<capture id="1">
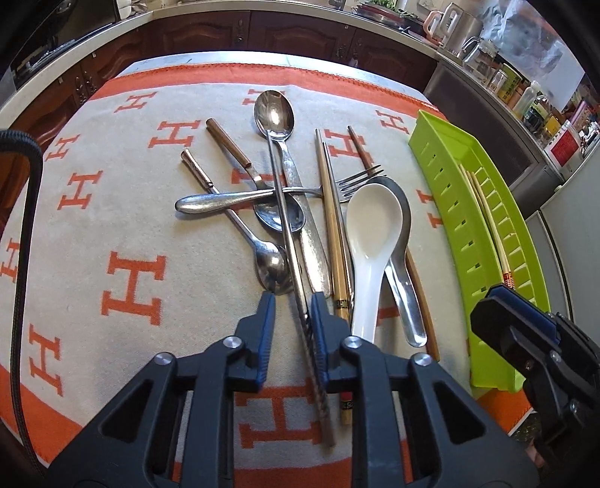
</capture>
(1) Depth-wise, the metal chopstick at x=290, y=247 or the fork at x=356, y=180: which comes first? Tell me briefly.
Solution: The metal chopstick.
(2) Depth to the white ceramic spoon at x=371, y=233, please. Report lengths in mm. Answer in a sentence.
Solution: I'd say 154 millimeters.
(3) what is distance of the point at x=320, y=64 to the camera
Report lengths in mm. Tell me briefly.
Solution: Maybe 355 millimeters.
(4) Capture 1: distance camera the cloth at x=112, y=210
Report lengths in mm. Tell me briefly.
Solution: Maybe 136 millimeters.
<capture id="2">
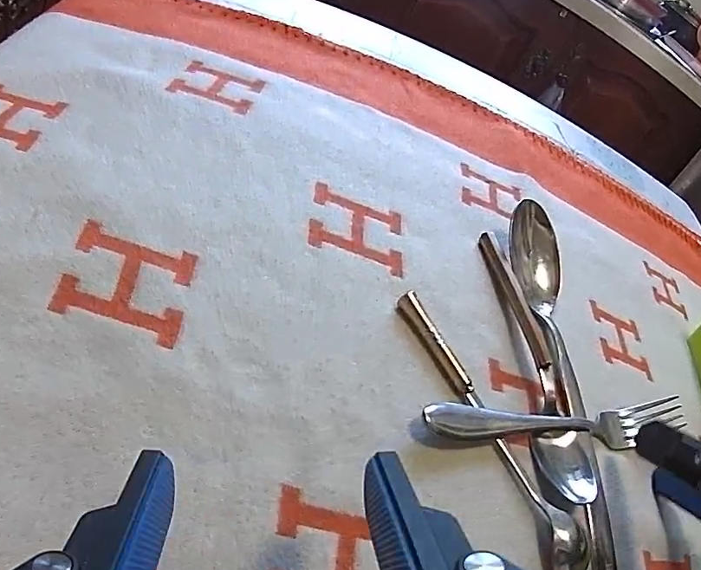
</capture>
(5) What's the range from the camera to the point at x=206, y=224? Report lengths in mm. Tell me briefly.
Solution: 207 millimeters, roughly.
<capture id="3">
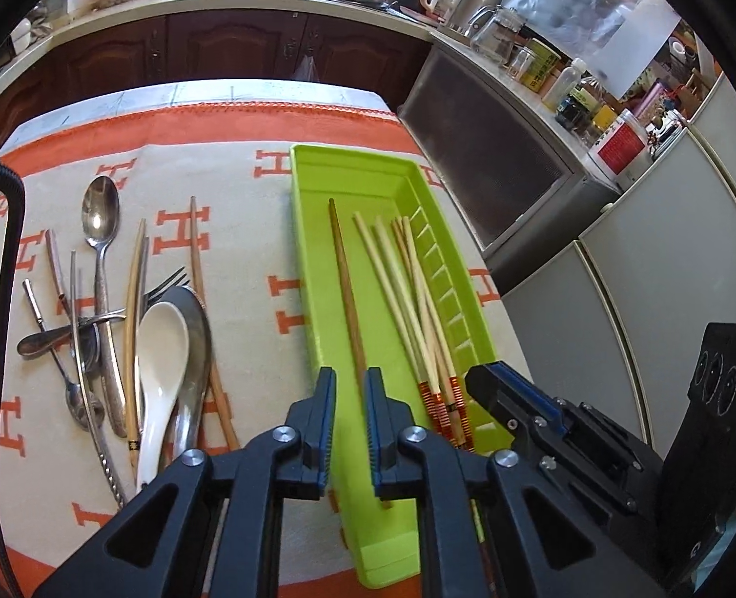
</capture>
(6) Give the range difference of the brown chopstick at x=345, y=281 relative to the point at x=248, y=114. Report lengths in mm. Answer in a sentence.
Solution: That's about -68 millimeters.
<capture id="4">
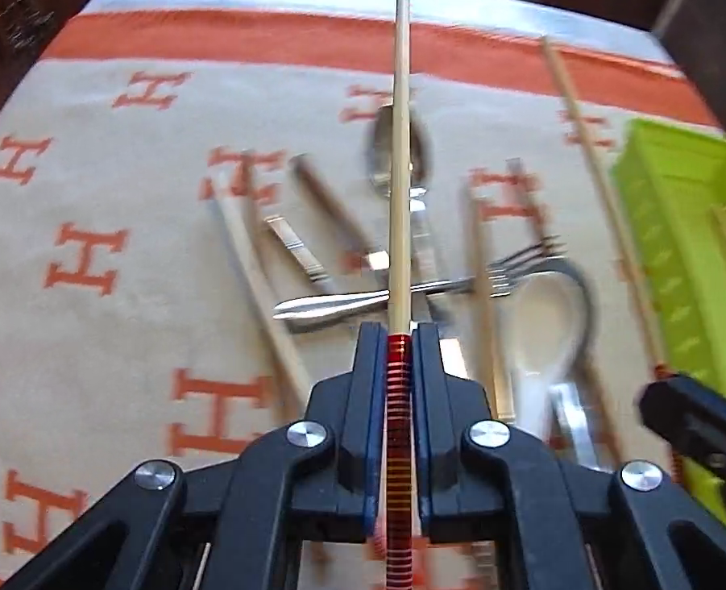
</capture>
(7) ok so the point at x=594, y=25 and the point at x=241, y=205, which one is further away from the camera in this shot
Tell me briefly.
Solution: Probably the point at x=594, y=25.
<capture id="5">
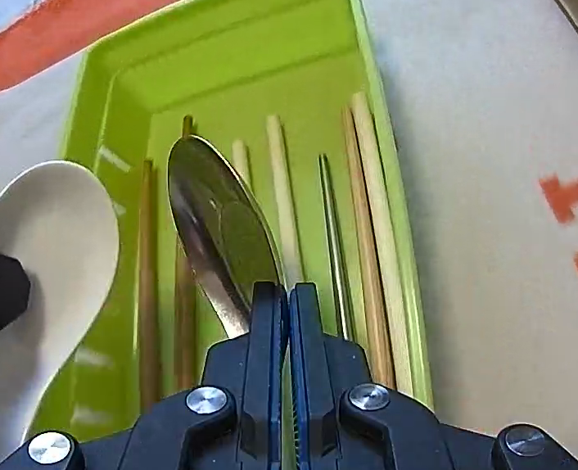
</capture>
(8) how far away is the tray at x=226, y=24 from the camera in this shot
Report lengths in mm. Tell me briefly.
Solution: 186 millimeters from the camera.
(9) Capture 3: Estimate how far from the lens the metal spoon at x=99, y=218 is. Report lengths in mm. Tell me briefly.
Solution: Close to 156 millimeters.
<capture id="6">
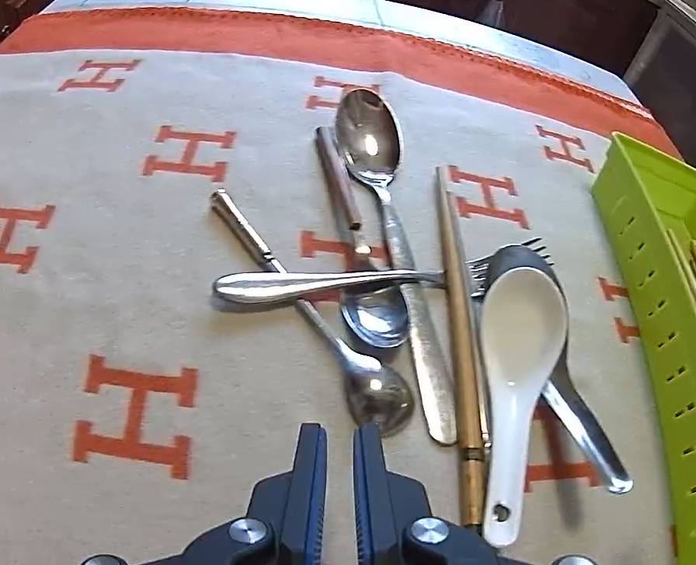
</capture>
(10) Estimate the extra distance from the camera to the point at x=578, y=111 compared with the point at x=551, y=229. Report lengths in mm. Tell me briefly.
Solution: Around 114 millimeters deeper.
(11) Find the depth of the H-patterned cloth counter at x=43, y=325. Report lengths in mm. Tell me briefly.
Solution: Somewhere near 171 millimeters.
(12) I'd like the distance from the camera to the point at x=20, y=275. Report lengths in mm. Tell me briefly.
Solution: About 182 millimeters.
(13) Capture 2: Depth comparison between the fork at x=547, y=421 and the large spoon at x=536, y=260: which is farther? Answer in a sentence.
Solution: My answer is the large spoon.
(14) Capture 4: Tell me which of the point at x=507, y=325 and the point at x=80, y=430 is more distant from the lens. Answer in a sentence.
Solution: My answer is the point at x=507, y=325.
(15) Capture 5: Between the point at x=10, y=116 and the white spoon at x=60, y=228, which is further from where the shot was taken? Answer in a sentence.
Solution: The point at x=10, y=116 is deeper.
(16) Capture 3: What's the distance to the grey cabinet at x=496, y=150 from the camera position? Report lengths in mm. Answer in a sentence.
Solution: It's roughly 568 millimeters from the lens.
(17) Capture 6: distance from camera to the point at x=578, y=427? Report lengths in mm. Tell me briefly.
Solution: 176 millimeters or so.
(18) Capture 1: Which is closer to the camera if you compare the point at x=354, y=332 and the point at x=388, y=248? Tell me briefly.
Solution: Closer: the point at x=354, y=332
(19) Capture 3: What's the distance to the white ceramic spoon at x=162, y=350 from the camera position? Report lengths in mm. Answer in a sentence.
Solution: Its depth is about 143 millimeters.
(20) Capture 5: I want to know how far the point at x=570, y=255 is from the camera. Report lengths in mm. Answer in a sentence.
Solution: Its depth is about 137 millimeters.
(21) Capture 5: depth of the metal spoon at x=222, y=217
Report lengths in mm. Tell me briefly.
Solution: Maybe 123 millimeters.
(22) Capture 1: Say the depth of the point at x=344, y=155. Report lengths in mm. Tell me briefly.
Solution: Depth: 207 millimeters.
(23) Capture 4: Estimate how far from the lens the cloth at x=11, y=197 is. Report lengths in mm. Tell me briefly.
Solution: Around 260 millimeters.
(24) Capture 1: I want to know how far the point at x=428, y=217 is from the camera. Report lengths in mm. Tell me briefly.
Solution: Maybe 189 millimeters.
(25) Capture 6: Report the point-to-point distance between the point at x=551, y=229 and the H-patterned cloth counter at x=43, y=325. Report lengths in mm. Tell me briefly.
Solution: About 275 millimeters.
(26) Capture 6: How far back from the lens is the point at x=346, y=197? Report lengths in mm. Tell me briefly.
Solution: Somewhere near 239 millimeters.
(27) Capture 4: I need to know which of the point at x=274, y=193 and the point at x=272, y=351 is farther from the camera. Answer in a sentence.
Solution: My answer is the point at x=274, y=193.
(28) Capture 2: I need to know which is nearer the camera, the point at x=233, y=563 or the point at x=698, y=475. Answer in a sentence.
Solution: The point at x=233, y=563 is closer.
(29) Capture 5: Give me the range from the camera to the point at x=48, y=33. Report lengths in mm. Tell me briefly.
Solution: 310 millimeters, roughly.
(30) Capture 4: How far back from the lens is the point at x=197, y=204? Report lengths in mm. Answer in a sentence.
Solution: That's 276 millimeters.
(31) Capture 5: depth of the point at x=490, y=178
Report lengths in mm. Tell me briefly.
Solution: 156 millimeters.
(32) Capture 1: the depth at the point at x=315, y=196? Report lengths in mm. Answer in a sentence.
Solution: The depth is 174 millimeters.
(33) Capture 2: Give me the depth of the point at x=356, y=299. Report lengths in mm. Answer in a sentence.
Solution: The depth is 214 millimeters.
